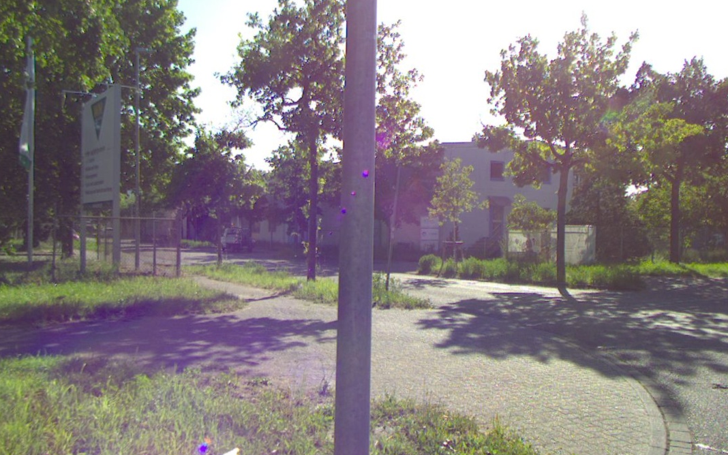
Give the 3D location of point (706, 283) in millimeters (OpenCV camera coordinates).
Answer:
(10216, 1629, 21035)

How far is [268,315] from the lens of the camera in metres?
10.8

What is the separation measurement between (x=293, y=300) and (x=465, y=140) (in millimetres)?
30919

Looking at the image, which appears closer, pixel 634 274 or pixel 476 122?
pixel 634 274

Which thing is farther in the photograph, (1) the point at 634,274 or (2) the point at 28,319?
(1) the point at 634,274

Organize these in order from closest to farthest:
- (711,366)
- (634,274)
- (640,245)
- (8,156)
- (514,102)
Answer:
1. (711,366)
2. (8,156)
3. (634,274)
4. (514,102)
5. (640,245)

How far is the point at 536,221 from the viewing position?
2834cm

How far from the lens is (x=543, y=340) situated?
33.4 feet

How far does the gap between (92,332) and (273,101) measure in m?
9.72

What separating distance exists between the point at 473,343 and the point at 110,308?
5.26 m

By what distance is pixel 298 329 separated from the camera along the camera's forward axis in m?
9.85

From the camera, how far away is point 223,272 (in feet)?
67.9

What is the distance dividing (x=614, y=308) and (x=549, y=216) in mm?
14084

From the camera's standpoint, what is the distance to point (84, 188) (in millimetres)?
18044

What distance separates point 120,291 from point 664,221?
115 ft

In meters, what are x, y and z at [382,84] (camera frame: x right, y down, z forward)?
(0.08, -0.66, 3.25)

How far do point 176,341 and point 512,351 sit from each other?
4293 mm

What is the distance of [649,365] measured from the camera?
8365 mm

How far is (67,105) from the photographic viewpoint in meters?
20.3

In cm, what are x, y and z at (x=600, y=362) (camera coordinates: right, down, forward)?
(289, 160, 854)

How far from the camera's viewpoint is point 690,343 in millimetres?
10034

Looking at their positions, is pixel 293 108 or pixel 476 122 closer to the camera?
pixel 293 108

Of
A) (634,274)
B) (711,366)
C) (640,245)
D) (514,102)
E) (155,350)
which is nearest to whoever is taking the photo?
(155,350)
